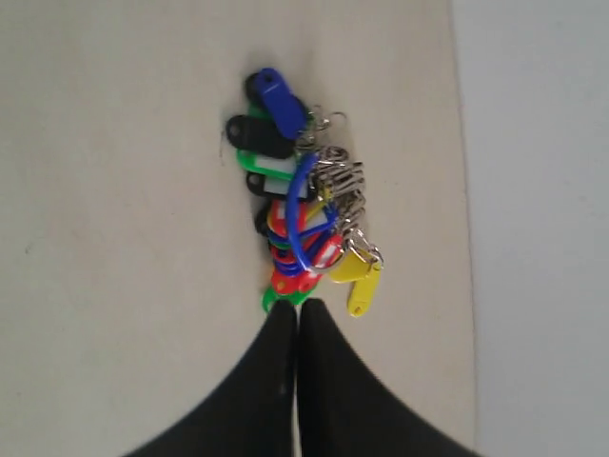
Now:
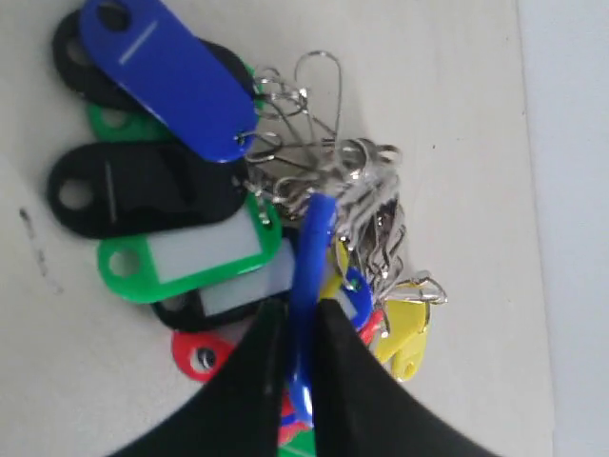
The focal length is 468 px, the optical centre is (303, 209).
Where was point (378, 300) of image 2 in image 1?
[340, 229]
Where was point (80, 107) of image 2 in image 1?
[248, 103]
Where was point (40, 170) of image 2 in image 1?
[228, 120]
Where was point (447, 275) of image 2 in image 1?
[392, 265]
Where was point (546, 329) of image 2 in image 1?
[474, 365]
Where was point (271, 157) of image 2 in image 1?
[306, 143]
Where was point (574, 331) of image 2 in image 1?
[494, 370]
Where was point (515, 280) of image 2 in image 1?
[446, 303]
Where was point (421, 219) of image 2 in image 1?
[379, 220]
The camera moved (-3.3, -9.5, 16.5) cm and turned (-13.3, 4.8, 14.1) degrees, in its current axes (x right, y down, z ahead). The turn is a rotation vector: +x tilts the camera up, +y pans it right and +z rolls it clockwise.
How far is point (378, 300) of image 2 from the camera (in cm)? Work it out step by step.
Same point in image 1: (340, 229)
Lens distortion: small
Without the rotation = (340, 229) rotated by (13.3, -4.8, -14.1) degrees = (292, 115)
Disparity in y = 115 − 300 = -185 px
Pixels from centre = 115 − 209 = -94 px
Depth = (focal length × move down − pixels from centre × move ahead) ÷ disparity = (468 × (-9.5) − (-94) × 16.5) ÷ (-185) = (-4446 − (-1551)) ÷ (-185) = -2895 ÷ (-185) = 15.6 cm
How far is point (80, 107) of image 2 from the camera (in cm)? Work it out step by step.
Same point in image 1: (248, 103)
Lens distortion: small
Without the rotation = (248, 103) rotated by (13.3, -4.8, -14.1) degrees = (161, 2)
Disparity in y = 2 − 107 = -105 px
Pixels from centre = 2 − 209 = -207 px
Depth = (focal length × move down − pixels from centre × move ahead) ÷ disparity = (468 × (-9.5) − (-207) × 16.5) ÷ (-105) = (-4446 − (-3415.5)) ÷ (-105) = -1030.5 ÷ (-105) = 9.8 cm
